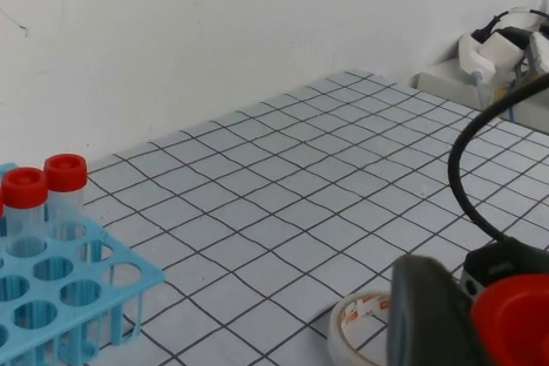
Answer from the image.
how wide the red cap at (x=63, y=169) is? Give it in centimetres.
Around 2.6 cm.
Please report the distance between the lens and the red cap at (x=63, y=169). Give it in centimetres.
Around 47.9 cm.
